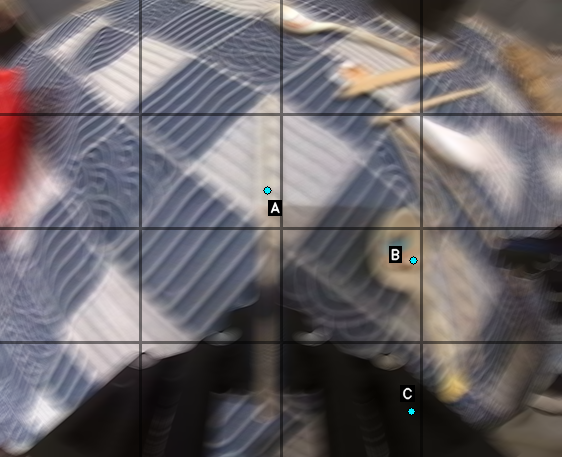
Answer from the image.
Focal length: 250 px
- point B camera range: 13.4 centimeters
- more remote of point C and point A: point A
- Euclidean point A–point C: 12.2 centimeters
